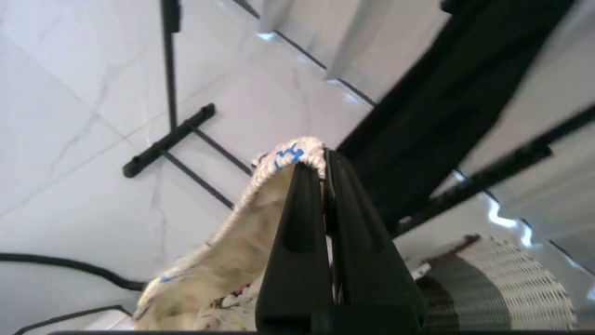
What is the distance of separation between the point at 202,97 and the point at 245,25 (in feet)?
1.700

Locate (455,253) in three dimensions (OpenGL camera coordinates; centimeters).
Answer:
(31.3, -16.5, -58.9)

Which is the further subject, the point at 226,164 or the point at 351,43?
the point at 351,43

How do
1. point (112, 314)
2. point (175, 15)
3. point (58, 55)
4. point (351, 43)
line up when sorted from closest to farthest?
point (112, 314), point (175, 15), point (58, 55), point (351, 43)

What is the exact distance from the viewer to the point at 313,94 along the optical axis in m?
1.383

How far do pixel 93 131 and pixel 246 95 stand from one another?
56.8 centimetres

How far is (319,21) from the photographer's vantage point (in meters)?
1.364

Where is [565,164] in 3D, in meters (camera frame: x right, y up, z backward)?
(1.016, 0.020, -1.121)

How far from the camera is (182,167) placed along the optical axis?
101.2cm

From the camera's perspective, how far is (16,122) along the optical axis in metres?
0.915

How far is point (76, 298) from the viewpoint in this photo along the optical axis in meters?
0.763

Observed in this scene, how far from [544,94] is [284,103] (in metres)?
0.951

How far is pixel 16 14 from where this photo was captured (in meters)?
1.102

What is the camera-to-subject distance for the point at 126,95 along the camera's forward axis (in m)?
1.082

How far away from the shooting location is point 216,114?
116.7 centimetres

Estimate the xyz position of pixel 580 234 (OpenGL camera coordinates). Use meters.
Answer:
(1.208, -0.272, -1.264)

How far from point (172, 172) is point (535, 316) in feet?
3.553

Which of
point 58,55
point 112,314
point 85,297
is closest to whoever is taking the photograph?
point 112,314

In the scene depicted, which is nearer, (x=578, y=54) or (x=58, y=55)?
(x=578, y=54)

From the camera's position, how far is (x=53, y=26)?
1.125 meters

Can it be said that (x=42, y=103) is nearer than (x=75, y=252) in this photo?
No

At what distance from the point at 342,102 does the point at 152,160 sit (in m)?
0.863

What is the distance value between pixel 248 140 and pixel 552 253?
4.736 feet
